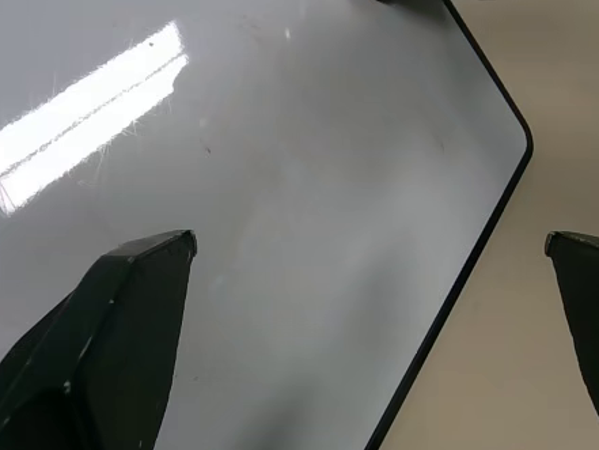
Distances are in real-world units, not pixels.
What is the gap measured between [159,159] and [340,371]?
79mm

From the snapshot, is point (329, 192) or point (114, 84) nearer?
point (114, 84)

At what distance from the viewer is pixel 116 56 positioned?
13.3 centimetres

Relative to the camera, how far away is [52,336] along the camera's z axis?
0.07 m

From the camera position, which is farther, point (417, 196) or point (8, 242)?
point (417, 196)

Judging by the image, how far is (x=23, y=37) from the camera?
0.396 ft

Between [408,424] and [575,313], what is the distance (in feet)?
0.32

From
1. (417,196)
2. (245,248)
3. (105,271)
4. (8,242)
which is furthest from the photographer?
(417,196)

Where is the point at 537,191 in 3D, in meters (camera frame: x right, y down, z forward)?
(0.106, -0.015, 0.232)

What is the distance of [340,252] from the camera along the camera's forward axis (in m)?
0.17

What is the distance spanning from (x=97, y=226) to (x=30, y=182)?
0.02m

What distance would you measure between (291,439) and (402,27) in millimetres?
151

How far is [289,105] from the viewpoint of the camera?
0.542ft

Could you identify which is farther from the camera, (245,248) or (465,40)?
(465,40)

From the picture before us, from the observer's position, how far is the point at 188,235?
10.5 cm

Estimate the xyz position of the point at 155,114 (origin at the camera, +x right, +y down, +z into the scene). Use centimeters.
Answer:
(-3.6, -2.8, 13.7)

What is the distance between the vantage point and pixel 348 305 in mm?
165

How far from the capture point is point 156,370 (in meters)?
0.08

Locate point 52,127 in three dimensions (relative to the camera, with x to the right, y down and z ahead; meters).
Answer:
(-0.055, -0.022, 0.122)

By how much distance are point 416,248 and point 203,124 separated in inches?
3.42

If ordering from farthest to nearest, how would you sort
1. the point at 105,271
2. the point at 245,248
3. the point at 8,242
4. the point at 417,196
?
the point at 417,196
the point at 245,248
the point at 8,242
the point at 105,271

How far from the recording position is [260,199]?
0.15 metres

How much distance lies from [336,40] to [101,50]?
8.2 centimetres
